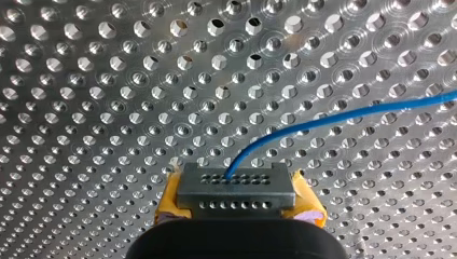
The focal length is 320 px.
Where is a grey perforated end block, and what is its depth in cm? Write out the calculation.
Position in the image: (252, 195)
Opposite edges: (178, 190), (293, 190)
Size in pixels = 293 - 178 = 115 px
Actual size ≈ 4.0 cm
Distance from the camera = focal length * actual size / size in pixels = 320 * 4.0 / 115 = 11.1 cm
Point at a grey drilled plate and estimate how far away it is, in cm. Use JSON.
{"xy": [144, 86], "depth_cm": 19.8}
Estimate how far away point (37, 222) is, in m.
0.315
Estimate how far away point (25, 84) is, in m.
0.207
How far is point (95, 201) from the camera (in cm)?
28.2
